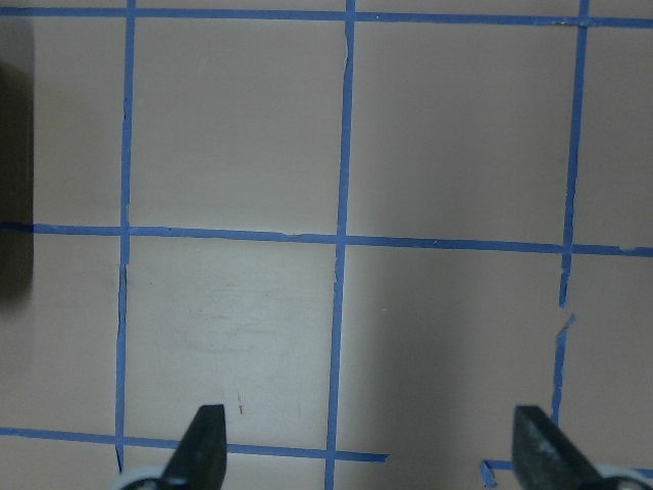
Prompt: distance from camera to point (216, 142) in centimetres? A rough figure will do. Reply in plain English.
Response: The distance from the camera to point (216, 142) is 52cm.

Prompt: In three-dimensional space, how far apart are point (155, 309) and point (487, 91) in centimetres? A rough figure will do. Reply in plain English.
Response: In the real scene, point (155, 309) and point (487, 91) are separated by 43cm, point to point.

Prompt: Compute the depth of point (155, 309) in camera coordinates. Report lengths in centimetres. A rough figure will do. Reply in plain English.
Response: Relative to the camera, point (155, 309) sits at a depth of 53cm.

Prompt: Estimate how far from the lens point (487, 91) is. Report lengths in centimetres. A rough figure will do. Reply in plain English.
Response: Point (487, 91) sits 50cm from the camera.

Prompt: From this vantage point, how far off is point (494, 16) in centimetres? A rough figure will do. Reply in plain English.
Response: Point (494, 16) sits 50cm from the camera.

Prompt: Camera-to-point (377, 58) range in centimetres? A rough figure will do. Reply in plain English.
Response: The z-distance from the camera to point (377, 58) is 50cm.

